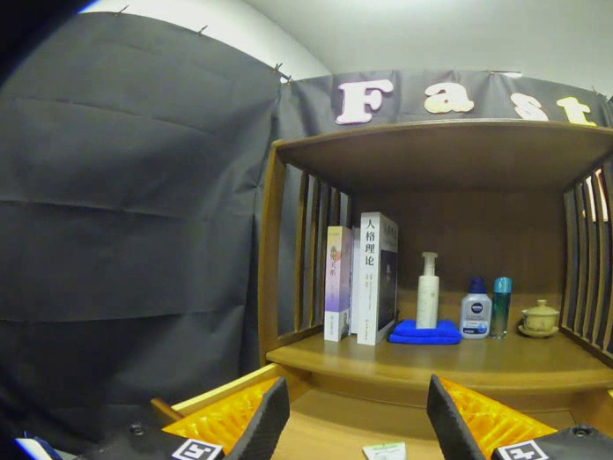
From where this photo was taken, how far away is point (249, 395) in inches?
about 4.4 inches
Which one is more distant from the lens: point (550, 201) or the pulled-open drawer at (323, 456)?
point (550, 201)
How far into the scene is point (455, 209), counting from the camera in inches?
about 24.2 inches
